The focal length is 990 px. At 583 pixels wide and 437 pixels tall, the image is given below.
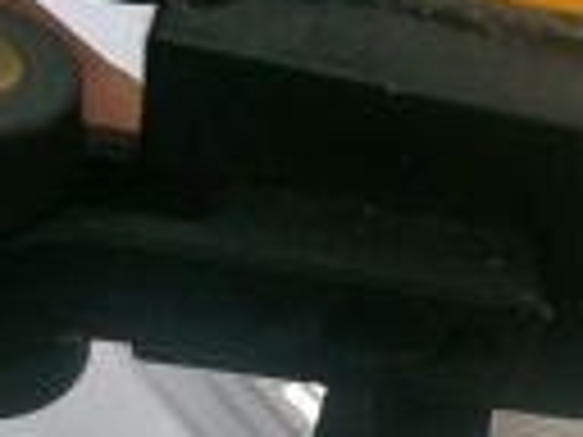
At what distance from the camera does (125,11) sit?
1.146ft

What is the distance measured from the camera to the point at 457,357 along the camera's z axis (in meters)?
0.068

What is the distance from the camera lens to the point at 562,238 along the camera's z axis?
0.068m

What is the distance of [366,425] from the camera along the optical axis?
0.256 ft

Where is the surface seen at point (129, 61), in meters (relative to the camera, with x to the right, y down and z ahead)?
(-0.048, -0.048, 0.331)

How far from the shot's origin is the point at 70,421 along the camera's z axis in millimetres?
244

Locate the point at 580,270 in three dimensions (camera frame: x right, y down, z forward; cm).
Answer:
(2.1, 0.4, 7.0)

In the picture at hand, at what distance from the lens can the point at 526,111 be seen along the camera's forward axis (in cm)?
7.1

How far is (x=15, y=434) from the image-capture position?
0.804ft

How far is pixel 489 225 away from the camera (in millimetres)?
67

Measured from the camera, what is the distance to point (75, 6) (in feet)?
1.168
